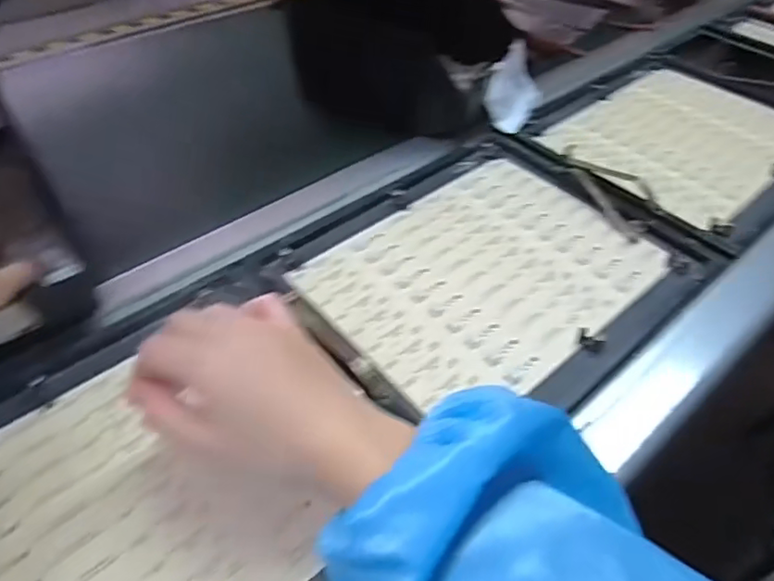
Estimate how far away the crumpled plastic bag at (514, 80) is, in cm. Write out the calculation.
Endpoints: (521, 39), (506, 133)
Actual size: about 10.4 cm
Apparent size = sqrt((521 - 506)^2 + (133 - 39)^2) = 95 px
Focal length: about 590 px
Depth = focal length * actual size / apparent size = 590 * 10.4 / 95 = 64.6 cm
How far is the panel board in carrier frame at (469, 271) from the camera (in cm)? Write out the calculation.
Endpoints: (372, 396), (585, 200)
Actual size: about 24.2 cm
Apparent size = sqrt((585 - 372)^2 + (396 - 200)^2) = 289 px
Depth = focal length * actual size / apparent size = 590 * 24.2 / 289 = 49.4 cm
